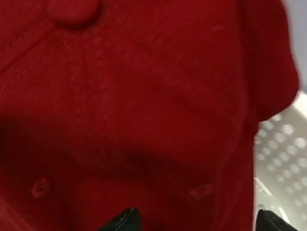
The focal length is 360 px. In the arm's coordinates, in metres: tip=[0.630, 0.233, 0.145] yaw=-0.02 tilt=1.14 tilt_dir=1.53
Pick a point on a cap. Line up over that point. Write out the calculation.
Cap: at (109, 84)
Spot straight below the gripper: (190, 213)
Gap right in the picture ~ -0.028 m
Gap up in the picture ~ 0.033 m
Picture right, in the arm's axes = (cos(yaw), sin(yaw)) = (cos(-0.02), sin(-0.02)) = (1.000, -0.020)
Picture up, in the arm's axes = (-sin(yaw), cos(yaw)) = (0.020, 1.000)
Move = gap right * picture right + gap up * picture up = -0.028 * (1.000, -0.020) + 0.033 * (0.020, 1.000) = (-0.027, 0.034) m
Target = tip + move = (0.630, 0.233) + (-0.027, 0.034) = (0.603, 0.267) m
Length of the move = sqrt((-0.027)**2 + 0.034**2) = 0.043 m
Lined up already (within 0.02 m)? 0.043 >= 0.02, so no
